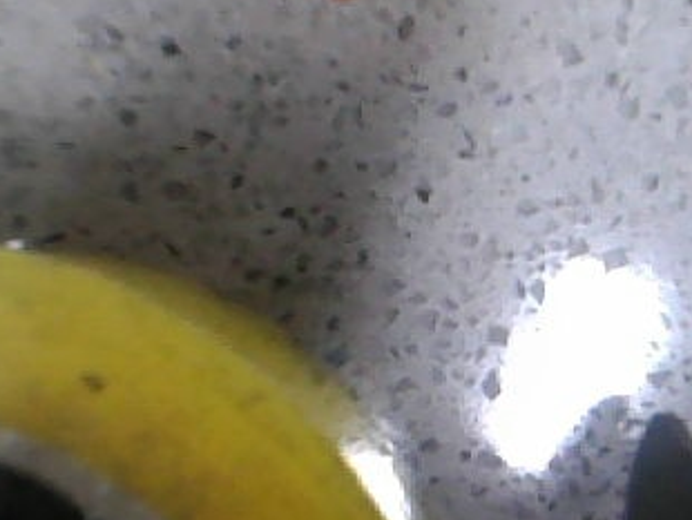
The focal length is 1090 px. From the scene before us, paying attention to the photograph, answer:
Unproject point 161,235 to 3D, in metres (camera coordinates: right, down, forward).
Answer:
(-0.024, -0.003, 0.141)

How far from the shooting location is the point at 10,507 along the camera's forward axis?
99 mm

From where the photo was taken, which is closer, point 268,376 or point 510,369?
point 268,376

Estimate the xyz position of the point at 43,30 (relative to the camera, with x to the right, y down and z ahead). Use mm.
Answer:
(-39, -29, 143)

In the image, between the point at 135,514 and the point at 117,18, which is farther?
the point at 117,18

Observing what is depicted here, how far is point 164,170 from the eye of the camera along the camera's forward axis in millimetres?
142

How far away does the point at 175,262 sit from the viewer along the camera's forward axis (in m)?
0.141

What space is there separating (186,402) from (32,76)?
67 millimetres

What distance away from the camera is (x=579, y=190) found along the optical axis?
0.458 ft

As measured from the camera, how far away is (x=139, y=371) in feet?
0.305

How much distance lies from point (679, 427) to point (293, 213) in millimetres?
54

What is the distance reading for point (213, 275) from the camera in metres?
0.141

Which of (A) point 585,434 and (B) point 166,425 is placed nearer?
(B) point 166,425

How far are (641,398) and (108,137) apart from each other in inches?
2.99

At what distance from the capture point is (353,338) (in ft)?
0.458

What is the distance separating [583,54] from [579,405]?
45mm

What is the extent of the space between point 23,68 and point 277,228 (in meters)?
0.039

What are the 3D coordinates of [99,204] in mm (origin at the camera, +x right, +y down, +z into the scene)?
(-32, -7, 142)

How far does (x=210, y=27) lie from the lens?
0.468 ft

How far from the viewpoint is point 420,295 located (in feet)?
0.458

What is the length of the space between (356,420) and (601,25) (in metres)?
0.059
